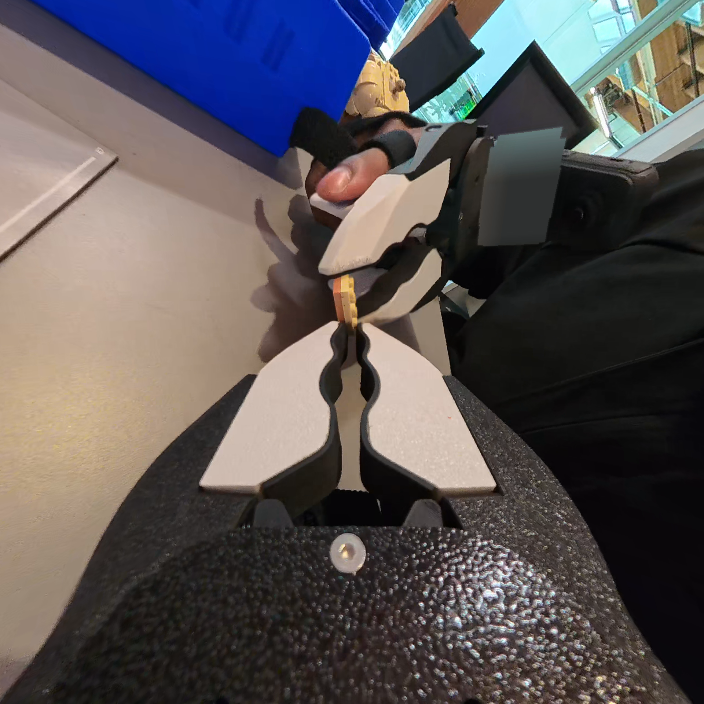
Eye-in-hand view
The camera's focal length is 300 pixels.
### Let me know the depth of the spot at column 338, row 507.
The depth is 15.5 centimeters.

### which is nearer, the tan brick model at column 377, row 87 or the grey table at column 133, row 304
The grey table is nearer the lens.

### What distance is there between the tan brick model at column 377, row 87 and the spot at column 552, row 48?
Looks like 408.4 centimeters.

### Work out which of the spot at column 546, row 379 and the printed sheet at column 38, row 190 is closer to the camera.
I'd say the printed sheet at column 38, row 190.

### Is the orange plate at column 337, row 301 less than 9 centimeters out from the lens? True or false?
False.

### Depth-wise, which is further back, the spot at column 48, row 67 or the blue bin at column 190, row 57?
It's the blue bin at column 190, row 57.

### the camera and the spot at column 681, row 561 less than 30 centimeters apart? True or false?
True.

